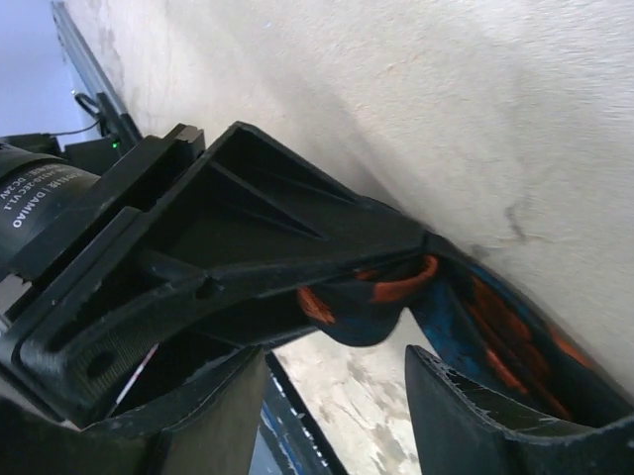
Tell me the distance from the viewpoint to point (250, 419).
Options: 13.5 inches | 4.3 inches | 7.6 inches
4.3 inches
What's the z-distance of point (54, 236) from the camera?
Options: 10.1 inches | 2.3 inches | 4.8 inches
4.8 inches
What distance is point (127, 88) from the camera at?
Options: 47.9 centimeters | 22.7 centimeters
47.9 centimeters
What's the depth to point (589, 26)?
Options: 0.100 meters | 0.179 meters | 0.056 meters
0.100 meters
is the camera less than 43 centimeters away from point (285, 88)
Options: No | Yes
Yes
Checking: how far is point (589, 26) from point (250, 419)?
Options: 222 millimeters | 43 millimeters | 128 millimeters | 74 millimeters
128 millimeters
